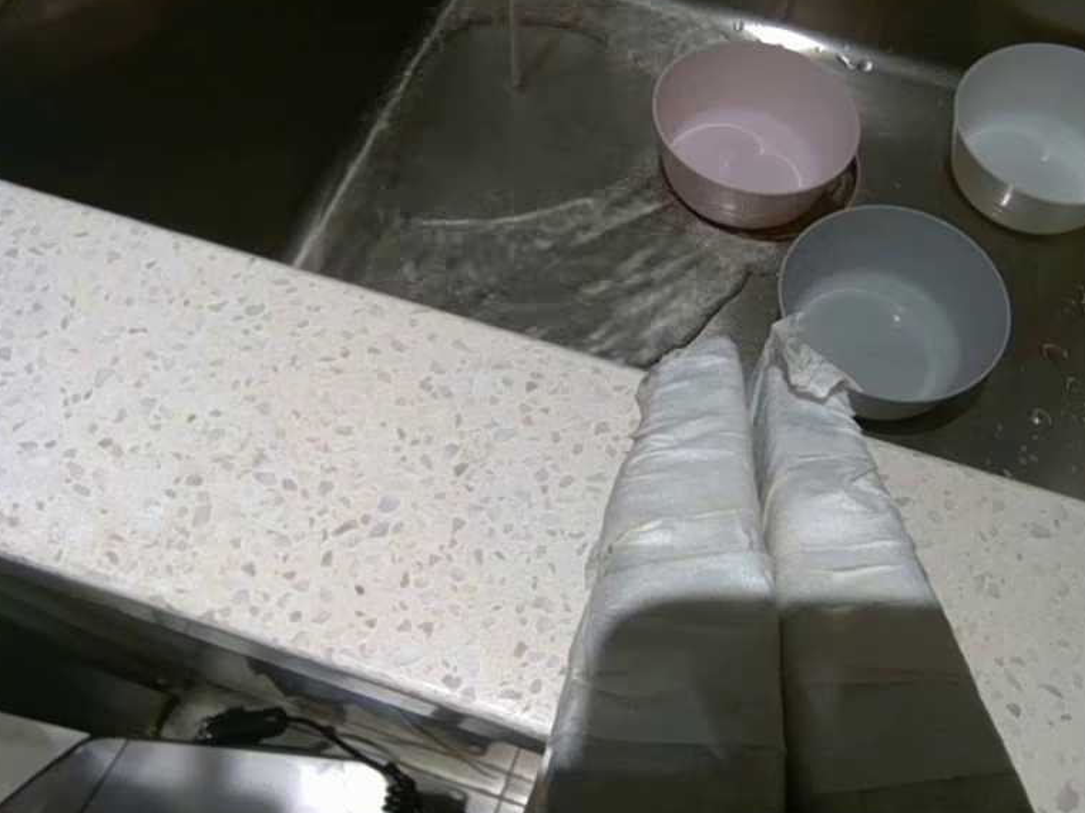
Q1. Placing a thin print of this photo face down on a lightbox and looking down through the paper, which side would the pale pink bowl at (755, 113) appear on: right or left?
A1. left

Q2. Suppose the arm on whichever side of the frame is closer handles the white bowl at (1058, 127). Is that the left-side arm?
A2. no

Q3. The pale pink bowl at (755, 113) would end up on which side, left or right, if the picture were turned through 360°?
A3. right

